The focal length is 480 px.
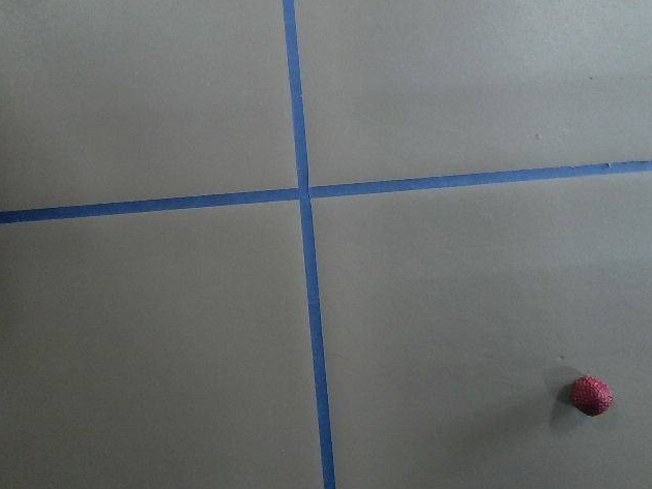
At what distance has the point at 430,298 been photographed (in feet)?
1.336

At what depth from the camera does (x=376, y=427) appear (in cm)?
40.1

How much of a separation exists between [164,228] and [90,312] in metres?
0.091

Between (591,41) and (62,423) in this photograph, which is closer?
(62,423)

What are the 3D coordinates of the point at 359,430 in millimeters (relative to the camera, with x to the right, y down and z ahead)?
(28, 155, 400)

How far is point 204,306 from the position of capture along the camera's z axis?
401mm

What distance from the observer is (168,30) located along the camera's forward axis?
0.410 meters

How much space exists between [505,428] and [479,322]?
0.301 feet

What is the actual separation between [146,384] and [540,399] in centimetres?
33.0

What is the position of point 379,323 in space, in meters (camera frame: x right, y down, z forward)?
(0.045, 0.066, 0.405)

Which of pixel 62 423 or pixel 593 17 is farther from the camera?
pixel 593 17

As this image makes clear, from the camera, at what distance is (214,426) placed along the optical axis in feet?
1.301

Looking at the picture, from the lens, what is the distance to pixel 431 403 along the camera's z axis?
1.323ft

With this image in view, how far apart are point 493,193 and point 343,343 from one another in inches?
7.14

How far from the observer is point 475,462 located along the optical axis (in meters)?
0.402

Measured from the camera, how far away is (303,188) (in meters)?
0.408

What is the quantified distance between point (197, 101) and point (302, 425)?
28.6 centimetres

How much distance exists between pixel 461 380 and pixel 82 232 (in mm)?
340

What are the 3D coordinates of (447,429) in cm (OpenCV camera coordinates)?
(10.2, 15.5, 40.3)

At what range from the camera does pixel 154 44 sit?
409 mm
